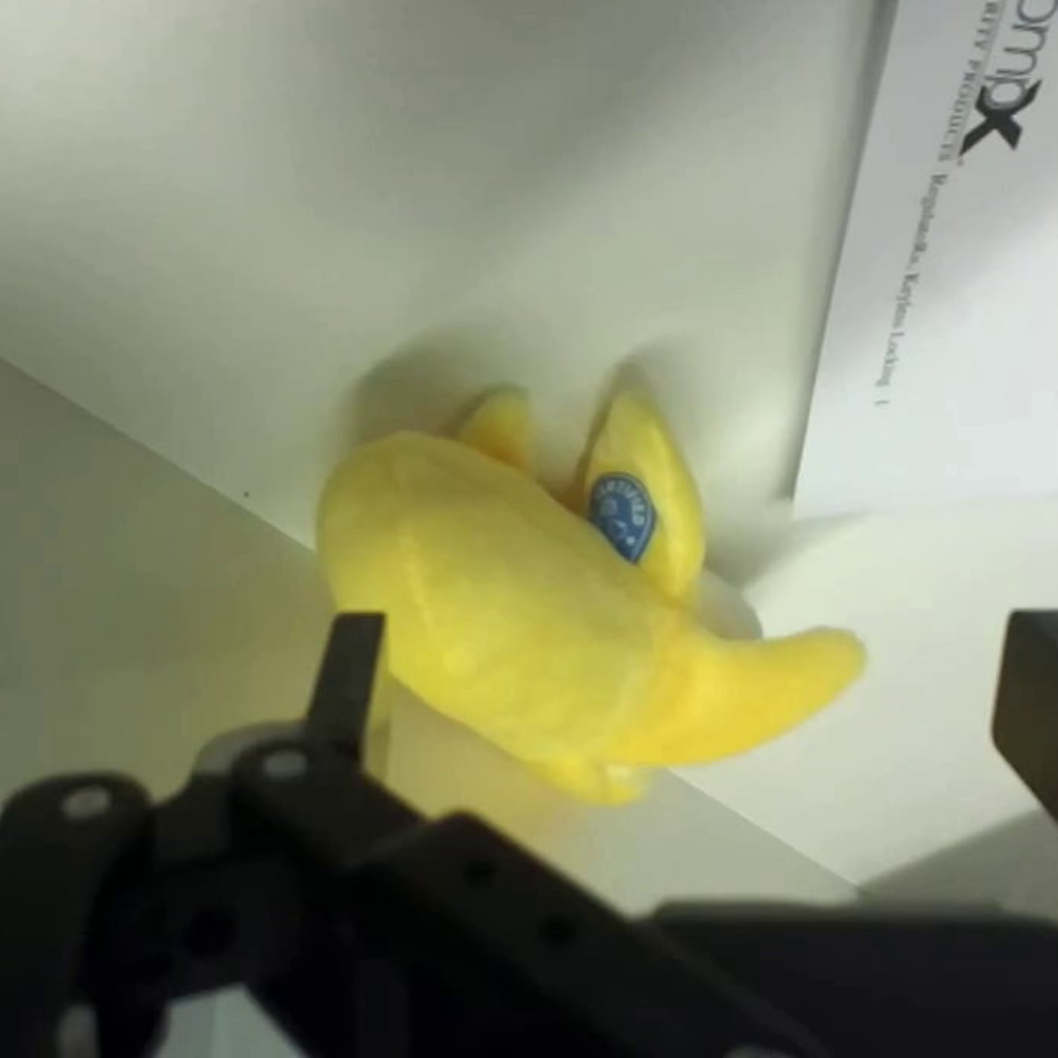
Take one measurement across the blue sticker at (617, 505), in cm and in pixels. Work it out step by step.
Physical span ≈ 1.6 cm
Edge pixels: (595, 483), (649, 537)
Apparent span = √((649 - 595)² + (537 - 483)²) = 76 px
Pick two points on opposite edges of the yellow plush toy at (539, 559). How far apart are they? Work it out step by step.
Physical span ≈ 8.8 cm
Edge pixels: (432, 436), (715, 760)
Apparent span = √((715 - 432)² + (760 - 436)²) = 430 px
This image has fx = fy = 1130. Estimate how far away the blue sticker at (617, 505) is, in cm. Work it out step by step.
Distance = focal length × physical span / apparent span = 1130 × 1.6 / 76 = 23.8 cm
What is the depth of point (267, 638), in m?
0.240
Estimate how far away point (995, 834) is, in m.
0.379
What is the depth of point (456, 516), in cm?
21.0
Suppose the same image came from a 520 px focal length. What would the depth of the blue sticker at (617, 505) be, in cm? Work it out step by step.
Distance = focal length × physical span / apparent span = 520 × 1.6 / 76 = 10.9 cm
